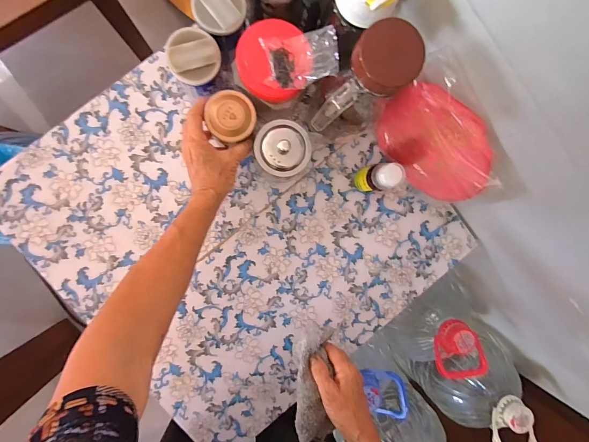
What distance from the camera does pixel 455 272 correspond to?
0.800 meters

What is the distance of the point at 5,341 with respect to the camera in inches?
47.13

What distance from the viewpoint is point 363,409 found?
404mm

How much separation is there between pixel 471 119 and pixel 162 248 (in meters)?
0.374

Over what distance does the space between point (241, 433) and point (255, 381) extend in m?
0.091

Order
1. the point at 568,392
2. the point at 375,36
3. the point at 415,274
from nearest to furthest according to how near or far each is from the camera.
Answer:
the point at 375,36 < the point at 415,274 < the point at 568,392

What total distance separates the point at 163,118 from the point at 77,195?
17.9cm

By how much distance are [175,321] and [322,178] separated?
0.336 m

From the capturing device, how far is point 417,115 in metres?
0.445

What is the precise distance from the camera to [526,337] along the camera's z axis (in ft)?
2.358

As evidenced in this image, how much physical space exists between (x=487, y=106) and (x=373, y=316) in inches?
14.63

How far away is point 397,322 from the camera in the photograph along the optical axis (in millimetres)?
835

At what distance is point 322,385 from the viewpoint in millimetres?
425

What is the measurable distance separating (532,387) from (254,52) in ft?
3.249

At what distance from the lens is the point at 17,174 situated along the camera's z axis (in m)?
0.502

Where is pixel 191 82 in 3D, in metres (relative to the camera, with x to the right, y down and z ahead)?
(-0.130, -0.175, 0.420)

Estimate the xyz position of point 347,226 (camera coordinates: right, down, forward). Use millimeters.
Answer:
(91, 10, 570)

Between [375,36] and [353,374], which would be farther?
[353,374]

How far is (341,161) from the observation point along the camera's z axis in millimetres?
562

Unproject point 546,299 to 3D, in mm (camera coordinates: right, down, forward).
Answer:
(430, 134, 566)

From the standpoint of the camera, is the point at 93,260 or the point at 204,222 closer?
the point at 204,222

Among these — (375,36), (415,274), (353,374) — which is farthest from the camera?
(415,274)

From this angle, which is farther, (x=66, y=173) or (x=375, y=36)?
(x=66, y=173)
